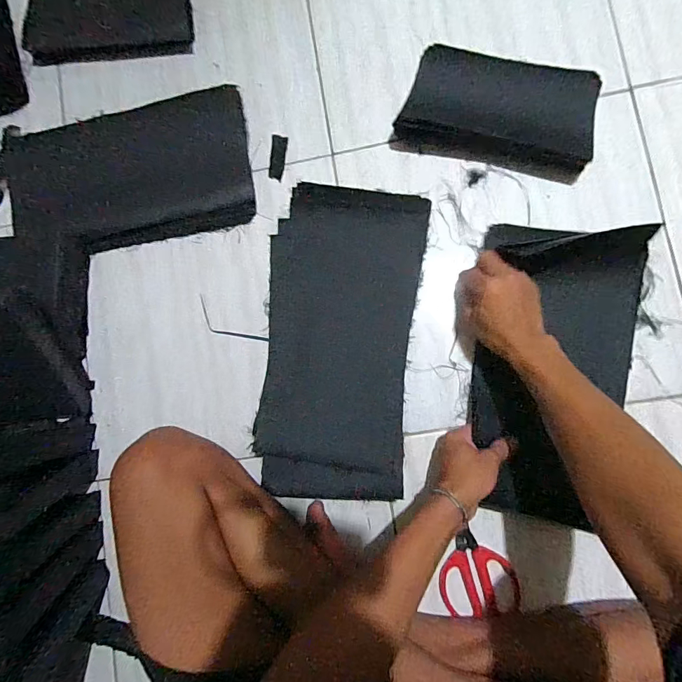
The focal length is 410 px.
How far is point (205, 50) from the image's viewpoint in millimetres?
609

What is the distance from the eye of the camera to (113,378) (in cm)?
57.4

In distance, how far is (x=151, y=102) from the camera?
1.976 ft

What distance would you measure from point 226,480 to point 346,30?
2.041 feet

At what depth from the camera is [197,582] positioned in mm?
395

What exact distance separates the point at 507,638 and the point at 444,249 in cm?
46.9

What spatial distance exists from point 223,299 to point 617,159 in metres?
0.546

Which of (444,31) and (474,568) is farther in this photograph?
(444,31)

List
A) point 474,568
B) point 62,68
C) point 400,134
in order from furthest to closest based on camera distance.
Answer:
point 62,68 → point 400,134 → point 474,568

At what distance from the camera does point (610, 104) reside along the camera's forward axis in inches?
21.26

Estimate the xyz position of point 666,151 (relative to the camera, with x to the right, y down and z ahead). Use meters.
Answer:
(0.412, -0.239, 0.529)

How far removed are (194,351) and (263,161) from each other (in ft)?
0.934

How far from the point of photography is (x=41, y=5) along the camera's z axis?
2.030 ft

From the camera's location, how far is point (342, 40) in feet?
1.936

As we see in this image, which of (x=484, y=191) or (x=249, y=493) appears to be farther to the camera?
(x=484, y=191)

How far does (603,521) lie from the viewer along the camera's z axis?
0.320 meters

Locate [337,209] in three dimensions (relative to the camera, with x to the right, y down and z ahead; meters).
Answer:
(-0.005, -0.173, 0.547)

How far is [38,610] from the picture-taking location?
0.512 m

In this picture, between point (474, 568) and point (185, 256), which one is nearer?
point (474, 568)

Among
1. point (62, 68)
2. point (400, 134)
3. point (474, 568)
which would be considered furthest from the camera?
point (62, 68)

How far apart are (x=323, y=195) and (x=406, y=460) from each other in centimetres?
36.0

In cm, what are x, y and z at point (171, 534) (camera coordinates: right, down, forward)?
(-16.4, 18.7, 39.6)

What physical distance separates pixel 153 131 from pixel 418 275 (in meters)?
0.437
